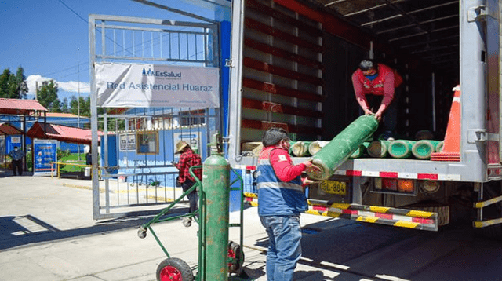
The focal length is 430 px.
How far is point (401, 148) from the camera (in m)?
4.23
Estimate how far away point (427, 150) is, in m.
4.07
